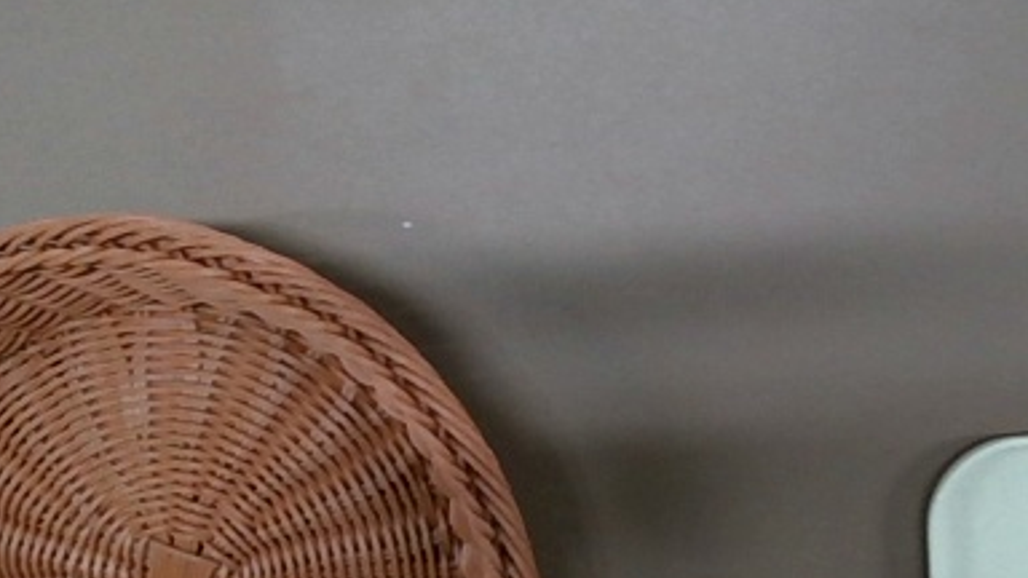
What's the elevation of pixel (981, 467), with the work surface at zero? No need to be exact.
Pixel (981, 467) is 0 millimeters above the work surface.
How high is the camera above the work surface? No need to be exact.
The camera is 388 millimeters above the work surface.
